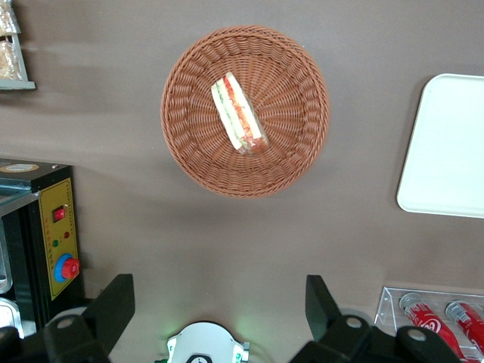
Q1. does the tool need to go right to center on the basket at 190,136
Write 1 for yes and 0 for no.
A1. 0

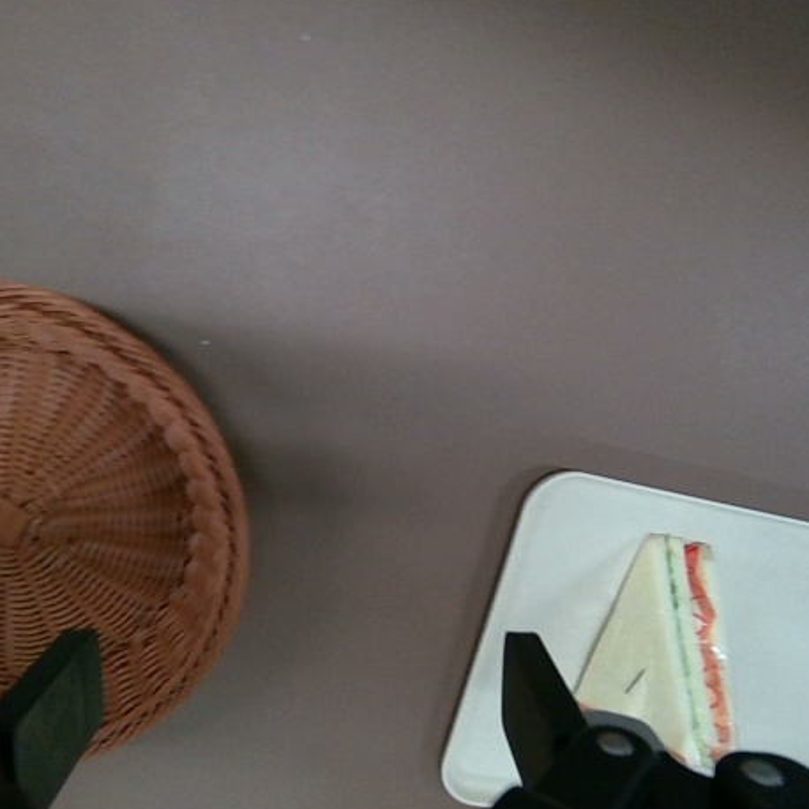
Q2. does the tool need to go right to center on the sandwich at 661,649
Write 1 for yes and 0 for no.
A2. 1

